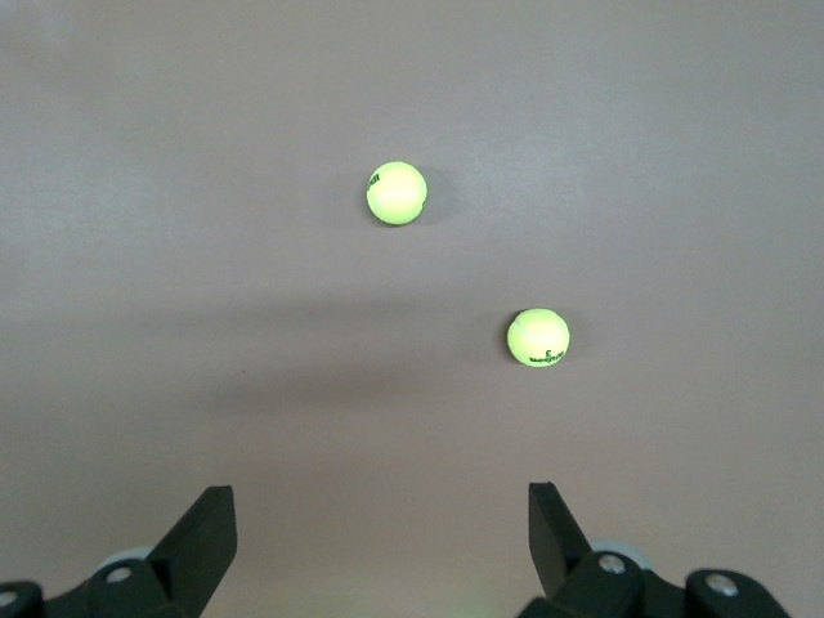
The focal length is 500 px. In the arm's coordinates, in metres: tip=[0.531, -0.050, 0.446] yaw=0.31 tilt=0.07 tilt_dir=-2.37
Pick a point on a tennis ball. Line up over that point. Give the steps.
Tennis ball: pixel (395, 192)
Where the gripper would land: (426, 304)
Offset right in the image ≈ -0.029 m
Offset up in the image ≈ 0.129 m
Image right, in the arm's axes = (cos(yaw), sin(yaw)) = (cos(0.31), sin(0.31)) = (0.952, 0.305)
Image up, in the arm's axes = (-sin(yaw), cos(yaw)) = (-0.305, 0.952)
Move = offset right * image right + offset up * image up = -0.029 * (0.952, 0.305) + 0.129 * (-0.305, 0.952) = (-0.067, 0.114) m
New position = tip + move = (0.531, -0.050) + (-0.067, 0.114) = (0.464, 0.064) m
Distance to move = sqrt((-0.067)^2 + 0.114^2) = 0.132 m
Lined up before the move (within 0.02 m)? 0.132 >= 0.02, so no
